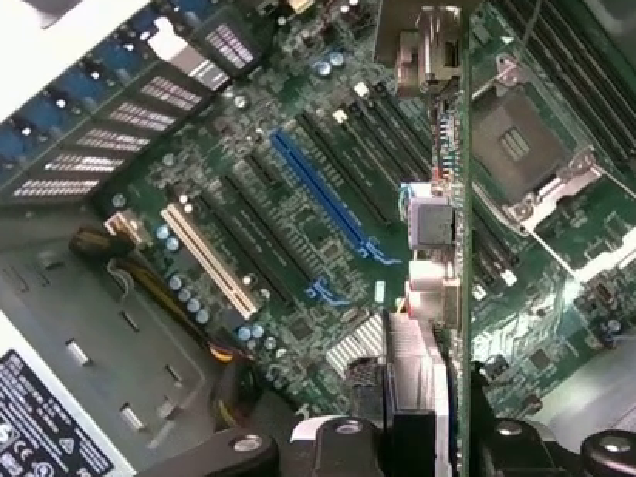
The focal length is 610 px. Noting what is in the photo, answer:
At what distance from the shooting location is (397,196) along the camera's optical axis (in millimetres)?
384

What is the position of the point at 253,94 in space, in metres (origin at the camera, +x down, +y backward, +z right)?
(-0.091, -0.388, -0.040)

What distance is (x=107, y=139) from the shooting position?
1.087ft

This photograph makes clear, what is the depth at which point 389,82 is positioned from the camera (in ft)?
1.243

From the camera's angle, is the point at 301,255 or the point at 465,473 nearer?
the point at 465,473

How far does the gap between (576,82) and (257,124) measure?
20.5 centimetres

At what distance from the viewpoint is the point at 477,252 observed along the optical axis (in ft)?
1.256

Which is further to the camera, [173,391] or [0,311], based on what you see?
[173,391]

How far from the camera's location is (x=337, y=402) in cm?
39.8

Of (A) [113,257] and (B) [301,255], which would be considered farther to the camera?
(B) [301,255]

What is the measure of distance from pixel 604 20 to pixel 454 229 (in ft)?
1.004

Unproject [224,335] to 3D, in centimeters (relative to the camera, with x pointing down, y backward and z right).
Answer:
(6.1, -39.8, -5.8)

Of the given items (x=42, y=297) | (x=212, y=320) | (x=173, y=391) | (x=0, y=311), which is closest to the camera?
(x=0, y=311)

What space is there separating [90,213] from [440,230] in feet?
1.023

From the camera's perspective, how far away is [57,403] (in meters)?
0.262

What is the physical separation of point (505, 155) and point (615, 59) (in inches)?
3.74

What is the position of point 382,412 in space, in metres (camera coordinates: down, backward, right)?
(0.034, -0.121, 0.013)

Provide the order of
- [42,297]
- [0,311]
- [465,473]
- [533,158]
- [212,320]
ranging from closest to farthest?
[465,473]
[0,311]
[42,297]
[533,158]
[212,320]

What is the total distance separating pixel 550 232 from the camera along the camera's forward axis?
37.9 cm

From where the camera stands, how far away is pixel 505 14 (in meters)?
0.367

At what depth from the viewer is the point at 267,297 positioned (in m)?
0.397

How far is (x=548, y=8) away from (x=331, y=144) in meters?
0.163

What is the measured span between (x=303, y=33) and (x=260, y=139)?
2.82 inches
